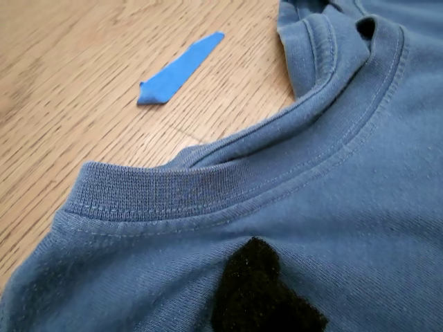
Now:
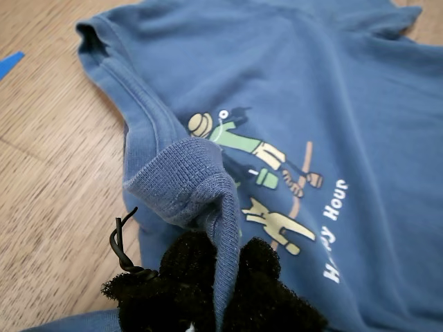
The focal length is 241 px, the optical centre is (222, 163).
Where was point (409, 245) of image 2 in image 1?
out of view
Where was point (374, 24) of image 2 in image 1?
out of view
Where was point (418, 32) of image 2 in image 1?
out of view
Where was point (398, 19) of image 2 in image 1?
out of view
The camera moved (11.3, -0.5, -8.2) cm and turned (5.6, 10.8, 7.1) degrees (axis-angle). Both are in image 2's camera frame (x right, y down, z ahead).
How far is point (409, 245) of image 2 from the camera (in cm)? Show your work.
Match in image 1: out of view, so can't triangulate
Depth by eye ≈ 14.4 cm
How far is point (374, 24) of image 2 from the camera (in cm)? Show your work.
Match in image 1: out of view, so can't triangulate
Depth by eye ≈ 22.4 cm
